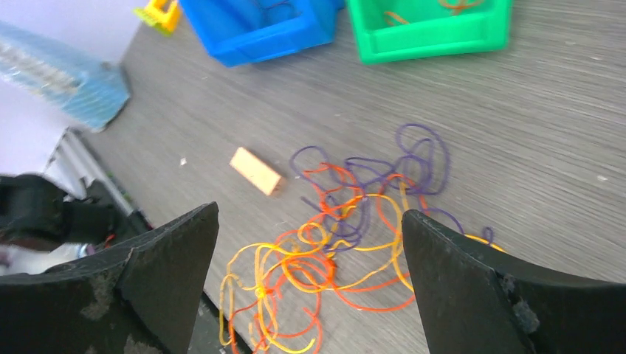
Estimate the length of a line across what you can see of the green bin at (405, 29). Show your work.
Real size ≈ 12.1 cm
Edges: (354, 32), (508, 32)
Size in the image = 508 - 354 = 154 px
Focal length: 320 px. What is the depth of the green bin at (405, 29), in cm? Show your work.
Distance = focal length · real size / size in the image = 320 · 12.1 / 154 = 25.1 cm
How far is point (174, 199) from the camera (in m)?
0.440
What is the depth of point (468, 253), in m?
0.091
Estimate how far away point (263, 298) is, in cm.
33.0
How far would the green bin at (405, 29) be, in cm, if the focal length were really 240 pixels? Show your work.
Distance = focal length · real size / size in the image = 240 · 12.1 / 154 = 18.9 cm
